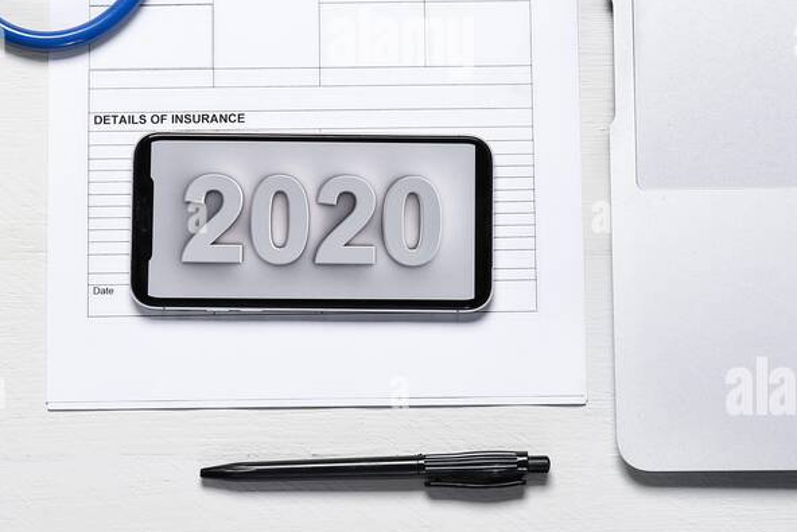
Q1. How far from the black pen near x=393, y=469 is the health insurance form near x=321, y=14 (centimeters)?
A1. 18.5 centimeters

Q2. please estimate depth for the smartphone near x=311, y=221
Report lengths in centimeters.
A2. 54.1 centimeters

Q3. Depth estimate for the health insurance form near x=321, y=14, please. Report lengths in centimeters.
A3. 55.2 centimeters

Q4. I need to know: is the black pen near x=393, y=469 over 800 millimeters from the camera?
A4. no

